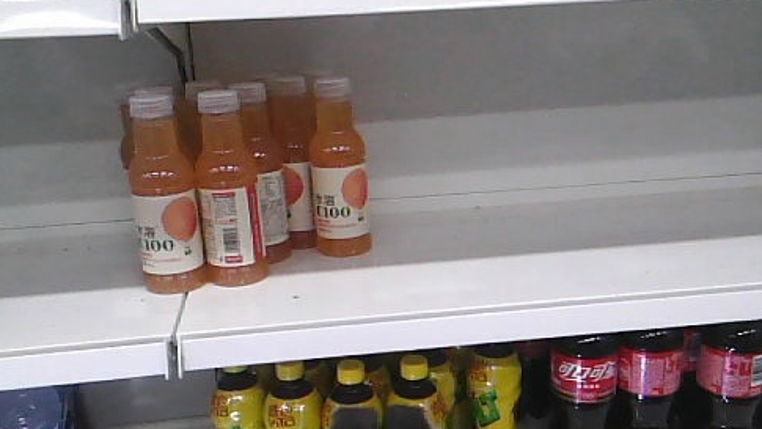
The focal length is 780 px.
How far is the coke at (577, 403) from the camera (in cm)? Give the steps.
Actual size ≈ 6.3 cm
Edges: (555, 403), (609, 404)
Size in pixels = √((609 - 555)² + (404 - 403)²) = 54 px
Distance = focal length × actual size / size in pixels = 780 × 6.3 / 54 = 91.0 cm
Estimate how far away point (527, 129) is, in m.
1.04
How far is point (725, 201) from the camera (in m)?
1.03
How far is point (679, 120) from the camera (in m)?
1.06
